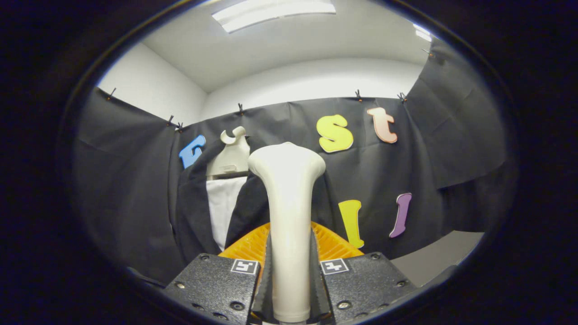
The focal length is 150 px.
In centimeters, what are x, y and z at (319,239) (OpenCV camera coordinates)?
(2.2, 7.3, 10.7)

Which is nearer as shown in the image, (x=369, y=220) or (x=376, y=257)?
(x=376, y=257)

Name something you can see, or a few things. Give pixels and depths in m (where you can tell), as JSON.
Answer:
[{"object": "cream garment steamer", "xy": [289, 216], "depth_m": 0.111}, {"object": "dark garment", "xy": [198, 203], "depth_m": 0.251}, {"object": "cream hanger form", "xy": [231, 157]}, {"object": "white shirt panel", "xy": [223, 211], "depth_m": 0.247}]

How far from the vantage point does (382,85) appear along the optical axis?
0.87 m

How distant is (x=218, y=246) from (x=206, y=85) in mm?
2393

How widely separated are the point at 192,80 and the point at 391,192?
2682 millimetres

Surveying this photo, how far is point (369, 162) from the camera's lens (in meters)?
0.67

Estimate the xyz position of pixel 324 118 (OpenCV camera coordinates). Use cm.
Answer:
(18.1, -30.6, 78.7)

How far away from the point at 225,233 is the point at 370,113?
947mm

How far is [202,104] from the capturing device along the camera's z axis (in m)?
1.69

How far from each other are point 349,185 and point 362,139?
298mm

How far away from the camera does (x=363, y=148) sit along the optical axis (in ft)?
2.29

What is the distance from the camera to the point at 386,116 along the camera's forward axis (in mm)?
725

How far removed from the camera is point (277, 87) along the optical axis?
1331 mm

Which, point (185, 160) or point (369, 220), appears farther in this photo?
point (185, 160)

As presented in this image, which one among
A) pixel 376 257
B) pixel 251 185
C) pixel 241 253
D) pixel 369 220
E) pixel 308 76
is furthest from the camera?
pixel 308 76

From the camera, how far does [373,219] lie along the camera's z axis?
1.904 ft

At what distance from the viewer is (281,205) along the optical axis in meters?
0.12
